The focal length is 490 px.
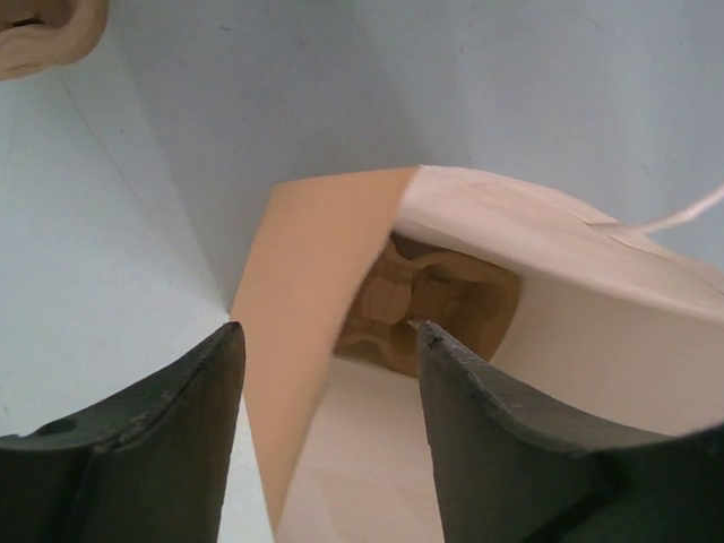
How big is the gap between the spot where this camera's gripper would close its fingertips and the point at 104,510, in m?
0.094

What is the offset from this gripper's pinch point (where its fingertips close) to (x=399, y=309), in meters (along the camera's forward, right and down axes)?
(0.234, 0.039, 0.011)

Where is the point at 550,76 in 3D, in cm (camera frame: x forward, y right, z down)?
(43.9, 16.6, -17.3)

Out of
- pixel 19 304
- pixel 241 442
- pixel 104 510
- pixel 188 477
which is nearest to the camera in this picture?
pixel 104 510

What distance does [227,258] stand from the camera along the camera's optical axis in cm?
37.7

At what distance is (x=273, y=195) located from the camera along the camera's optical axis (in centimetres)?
37.1

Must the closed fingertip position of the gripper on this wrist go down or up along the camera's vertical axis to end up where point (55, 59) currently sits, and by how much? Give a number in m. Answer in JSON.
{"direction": "up", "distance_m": 0.140}

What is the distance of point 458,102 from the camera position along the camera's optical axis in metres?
0.416

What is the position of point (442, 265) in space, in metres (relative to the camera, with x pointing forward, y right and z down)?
(0.381, 0.062, -0.005)

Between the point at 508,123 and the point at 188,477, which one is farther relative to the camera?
the point at 508,123

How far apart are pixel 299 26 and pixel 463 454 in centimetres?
35.5

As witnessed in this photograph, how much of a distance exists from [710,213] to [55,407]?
64.1 centimetres

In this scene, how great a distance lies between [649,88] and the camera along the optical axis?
47.4cm

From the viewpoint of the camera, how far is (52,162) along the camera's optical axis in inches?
12.89

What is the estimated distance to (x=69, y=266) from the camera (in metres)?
0.341

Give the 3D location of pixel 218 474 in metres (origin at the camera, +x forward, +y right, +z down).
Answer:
(0.112, -0.034, 0.048)

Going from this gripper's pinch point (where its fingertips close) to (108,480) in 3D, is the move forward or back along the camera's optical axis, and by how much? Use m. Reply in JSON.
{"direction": "back", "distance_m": 0.091}

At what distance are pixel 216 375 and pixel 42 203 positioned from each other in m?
0.301

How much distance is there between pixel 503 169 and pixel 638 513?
0.420 metres

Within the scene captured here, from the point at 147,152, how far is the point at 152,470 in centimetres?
32.4

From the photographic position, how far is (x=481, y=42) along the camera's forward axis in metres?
0.413

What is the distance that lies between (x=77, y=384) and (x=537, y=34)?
47.5 cm

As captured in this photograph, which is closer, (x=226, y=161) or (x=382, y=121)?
(x=226, y=161)

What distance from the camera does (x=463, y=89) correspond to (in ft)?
1.362

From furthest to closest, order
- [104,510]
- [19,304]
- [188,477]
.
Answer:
[19,304], [188,477], [104,510]

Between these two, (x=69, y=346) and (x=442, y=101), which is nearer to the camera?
(x=69, y=346)

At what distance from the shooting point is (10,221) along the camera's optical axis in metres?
0.325
